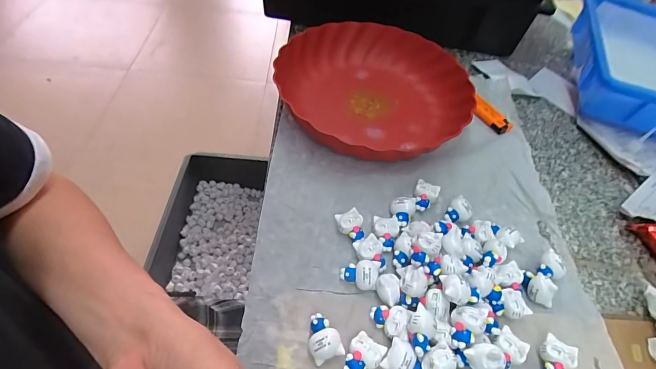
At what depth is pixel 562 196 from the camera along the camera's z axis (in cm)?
43.0

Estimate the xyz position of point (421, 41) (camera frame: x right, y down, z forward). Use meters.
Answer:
(0.135, -0.207, 0.536)

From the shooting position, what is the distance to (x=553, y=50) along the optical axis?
645mm

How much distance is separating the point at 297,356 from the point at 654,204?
423 mm

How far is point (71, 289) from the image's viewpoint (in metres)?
0.246

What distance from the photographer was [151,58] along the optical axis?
1633mm

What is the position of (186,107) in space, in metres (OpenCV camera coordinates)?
(-0.624, -0.340, 1.630)

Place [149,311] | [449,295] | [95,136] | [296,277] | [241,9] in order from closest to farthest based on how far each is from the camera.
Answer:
[149,311] < [449,295] < [296,277] < [95,136] < [241,9]

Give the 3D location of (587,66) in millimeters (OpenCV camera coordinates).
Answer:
(352, -160, 501)

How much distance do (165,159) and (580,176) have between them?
1526mm

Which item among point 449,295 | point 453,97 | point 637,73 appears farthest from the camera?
point 637,73

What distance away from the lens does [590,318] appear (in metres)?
0.332

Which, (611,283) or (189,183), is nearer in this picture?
(611,283)

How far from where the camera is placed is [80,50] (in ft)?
5.458

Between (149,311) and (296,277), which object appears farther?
(296,277)

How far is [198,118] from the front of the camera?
64.28 inches

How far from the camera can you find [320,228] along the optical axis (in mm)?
371

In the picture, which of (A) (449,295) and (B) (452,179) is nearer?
(A) (449,295)

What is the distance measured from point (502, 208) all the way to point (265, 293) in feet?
0.885

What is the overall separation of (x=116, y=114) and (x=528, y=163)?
5.398 feet

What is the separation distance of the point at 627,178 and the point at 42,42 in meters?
2.197

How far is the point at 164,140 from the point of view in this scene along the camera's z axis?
159.5 centimetres

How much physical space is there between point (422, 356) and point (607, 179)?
1.161 feet
